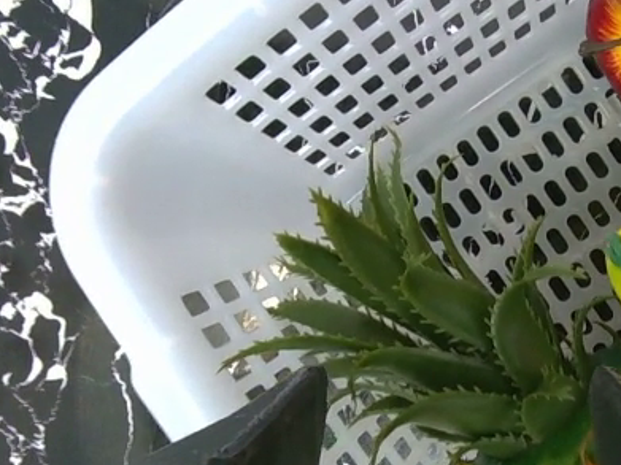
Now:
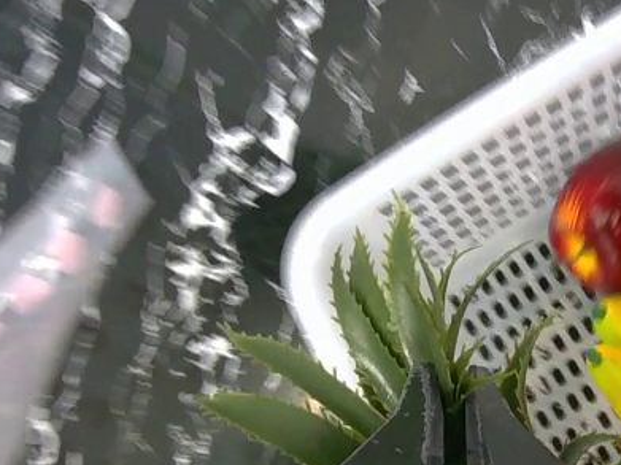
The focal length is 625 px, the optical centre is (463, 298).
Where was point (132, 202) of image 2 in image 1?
out of view
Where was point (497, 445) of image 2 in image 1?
on the gripper
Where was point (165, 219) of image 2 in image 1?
out of view
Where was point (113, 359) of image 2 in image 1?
out of view
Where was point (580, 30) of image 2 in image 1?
out of view
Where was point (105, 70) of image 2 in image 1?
out of view
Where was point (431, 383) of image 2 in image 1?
on the gripper
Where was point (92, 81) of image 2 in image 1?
out of view
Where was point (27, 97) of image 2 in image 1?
out of view
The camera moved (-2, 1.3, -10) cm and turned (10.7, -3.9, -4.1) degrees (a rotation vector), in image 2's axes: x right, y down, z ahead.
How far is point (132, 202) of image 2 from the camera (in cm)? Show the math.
Same point in image 1: out of view, so can't triangulate
Estimated depth ~ 39.3 cm
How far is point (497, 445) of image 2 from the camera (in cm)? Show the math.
Same point in image 1: it moves with the camera, so can't triangulate
Estimated depth ~ 9.5 cm
